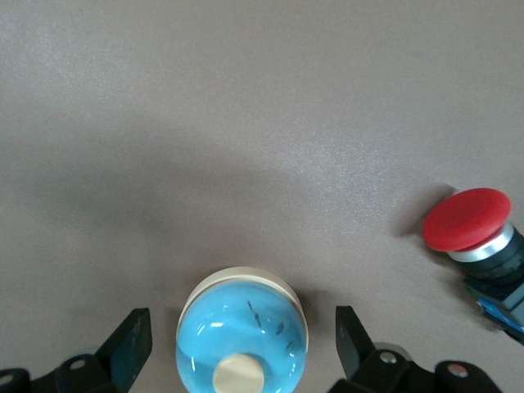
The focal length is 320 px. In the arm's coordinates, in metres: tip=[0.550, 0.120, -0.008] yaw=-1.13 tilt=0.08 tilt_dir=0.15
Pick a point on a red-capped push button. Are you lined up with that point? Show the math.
Red-capped push button: pixel (467, 219)
Where the gripper would land: (243, 313)
Offset right in the picture ~ 0.100 m
Offset up in the picture ~ 0.049 m
Picture right, in the arm's axes = (cos(yaw), sin(yaw)) = (cos(-1.13), sin(-1.13)) = (0.427, -0.904)
Picture up, in the arm's axes = (-sin(yaw), cos(yaw)) = (0.904, 0.427)
Move = offset right * picture right + offset up * picture up = 0.100 * (0.427, -0.904) + 0.049 * (0.904, 0.427) = (0.087, -0.069) m
New position = tip + move = (0.550, 0.120) + (0.087, -0.069) = (0.637, 0.051) m
Length of the move = sqrt(0.087**2 + (-0.069)**2) = 0.111 m
Lined up (within 0.02 m)? 0.111 >= 0.02, so no
